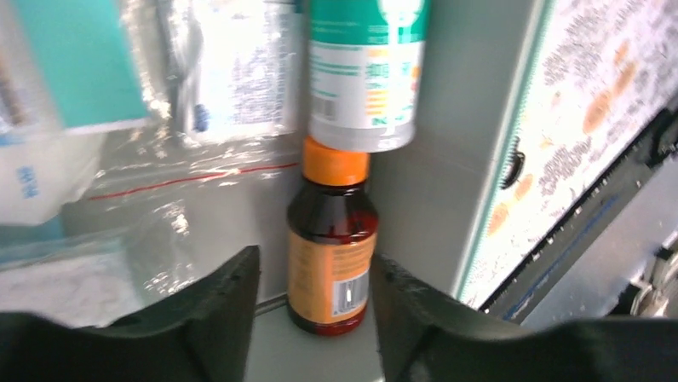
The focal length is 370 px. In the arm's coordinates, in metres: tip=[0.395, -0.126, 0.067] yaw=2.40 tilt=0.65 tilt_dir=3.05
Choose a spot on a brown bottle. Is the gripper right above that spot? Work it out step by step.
Brown bottle: at (330, 256)
Where the gripper would land: (285, 227)
Offset right in the image ≈ 0.014 m
Offset up in the image ≈ -0.011 m
Image right, in the arm's axes = (cos(yaw), sin(yaw)) = (cos(2.40), sin(2.40)) = (-0.737, 0.675)
Image up, in the arm's axes = (-sin(yaw), cos(yaw)) = (-0.675, -0.737)
Move = offset right · image right + offset up · image up = 0.014 · (-0.737, 0.675) + (-0.011) · (-0.675, -0.737) = (-0.003, 0.018) m
Goal = tip + move = (0.395, -0.126) + (-0.003, 0.018) = (0.392, -0.108) m
Distance to move = √((-0.003)² + 0.018²) = 0.018 m
Lined up (within 0.02 m)? 0.018 < 0.02, so yes
